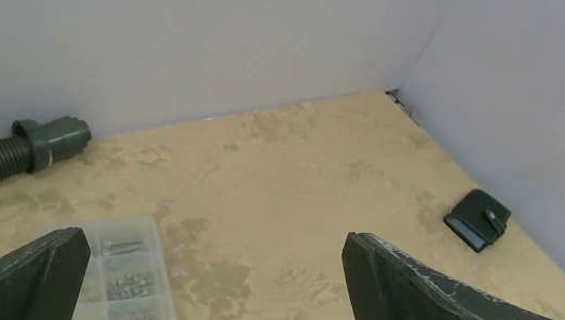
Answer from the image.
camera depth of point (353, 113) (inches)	34.7
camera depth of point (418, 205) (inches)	29.8
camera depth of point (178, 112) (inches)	27.3
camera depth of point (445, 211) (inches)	30.4
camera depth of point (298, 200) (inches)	26.7
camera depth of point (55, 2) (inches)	18.3
